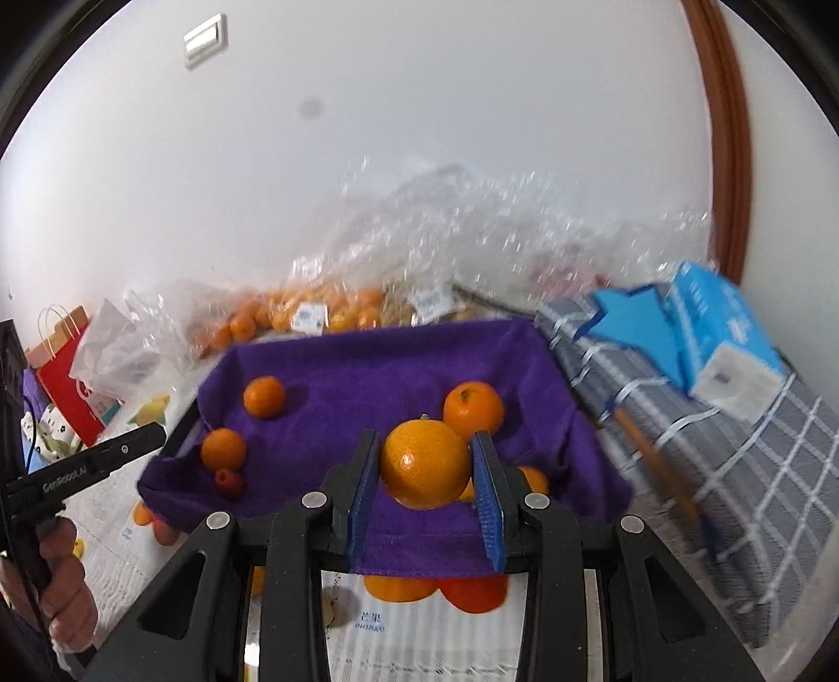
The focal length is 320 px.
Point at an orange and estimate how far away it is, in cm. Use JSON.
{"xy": [426, 462], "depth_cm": 10.4}
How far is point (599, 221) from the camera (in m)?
0.38
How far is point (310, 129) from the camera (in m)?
0.34
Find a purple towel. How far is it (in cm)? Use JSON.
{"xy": [377, 380], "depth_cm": 29.8}
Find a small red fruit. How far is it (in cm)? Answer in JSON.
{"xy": [228, 481], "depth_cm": 19.3}
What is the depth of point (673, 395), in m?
0.18
